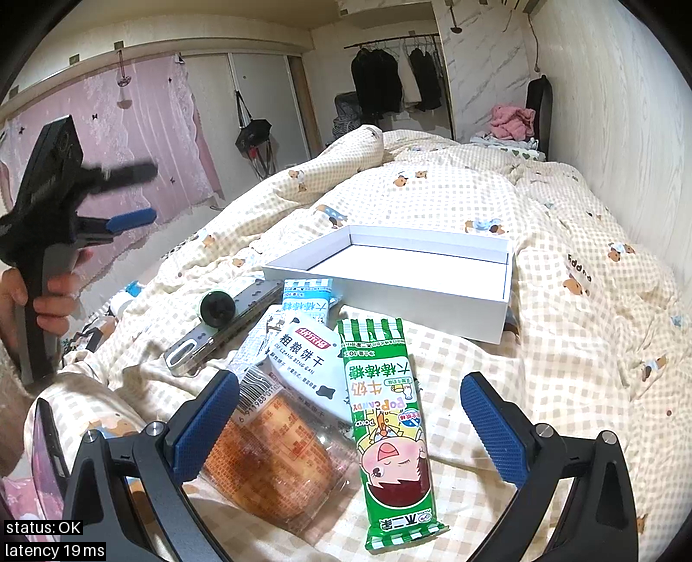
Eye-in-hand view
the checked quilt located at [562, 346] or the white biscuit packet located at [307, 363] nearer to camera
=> the white biscuit packet
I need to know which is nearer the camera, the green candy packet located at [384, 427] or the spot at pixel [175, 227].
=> the green candy packet located at [384, 427]
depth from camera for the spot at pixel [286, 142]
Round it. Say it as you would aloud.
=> two hundred nineteen centimetres
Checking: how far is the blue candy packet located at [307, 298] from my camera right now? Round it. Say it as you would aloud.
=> twenty-one centimetres
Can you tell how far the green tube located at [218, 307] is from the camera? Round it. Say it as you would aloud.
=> twenty-two centimetres
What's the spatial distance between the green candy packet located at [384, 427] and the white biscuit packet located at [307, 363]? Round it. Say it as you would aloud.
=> six centimetres
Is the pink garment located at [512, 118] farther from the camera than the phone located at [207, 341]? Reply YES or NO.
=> YES
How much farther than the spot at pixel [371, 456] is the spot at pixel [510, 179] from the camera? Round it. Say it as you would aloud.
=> sixty centimetres
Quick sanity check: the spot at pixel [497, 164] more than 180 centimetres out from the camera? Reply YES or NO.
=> NO
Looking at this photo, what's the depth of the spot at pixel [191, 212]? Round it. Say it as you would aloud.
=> one hundred forty-six centimetres
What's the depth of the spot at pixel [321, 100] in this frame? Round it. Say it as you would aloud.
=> two hundred thirty-two centimetres
